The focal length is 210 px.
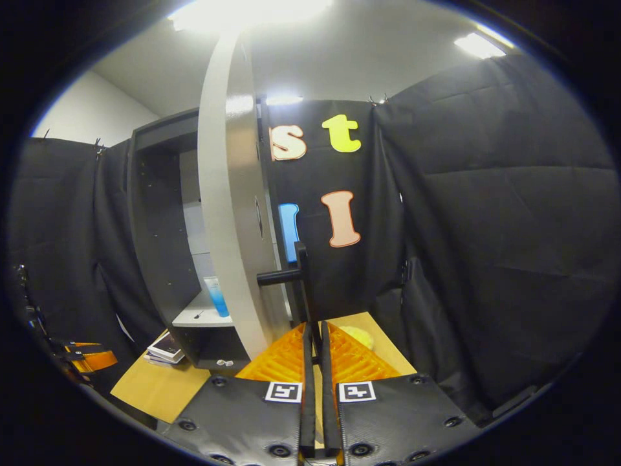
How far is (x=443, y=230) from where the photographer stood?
670 mm

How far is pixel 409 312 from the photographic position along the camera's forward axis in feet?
2.898

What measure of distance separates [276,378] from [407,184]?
3.110 feet

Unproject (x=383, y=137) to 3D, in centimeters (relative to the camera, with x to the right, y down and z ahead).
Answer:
(38.2, -57.3, 93.5)

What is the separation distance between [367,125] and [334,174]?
40.3cm

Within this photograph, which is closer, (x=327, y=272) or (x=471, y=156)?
(x=471, y=156)

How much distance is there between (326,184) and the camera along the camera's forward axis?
944 mm

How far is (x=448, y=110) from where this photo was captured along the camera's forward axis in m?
0.505

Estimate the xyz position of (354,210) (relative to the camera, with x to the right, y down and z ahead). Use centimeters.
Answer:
(21.0, -12.6, 97.6)

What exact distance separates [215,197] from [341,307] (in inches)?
40.89

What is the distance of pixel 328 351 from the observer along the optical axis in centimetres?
9.4

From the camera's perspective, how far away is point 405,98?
69.4 cm

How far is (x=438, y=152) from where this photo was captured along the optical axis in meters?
0.620

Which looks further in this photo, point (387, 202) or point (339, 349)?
point (387, 202)

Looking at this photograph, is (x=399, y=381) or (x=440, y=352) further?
(x=440, y=352)

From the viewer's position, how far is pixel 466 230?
0.561 meters

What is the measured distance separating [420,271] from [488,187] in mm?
558
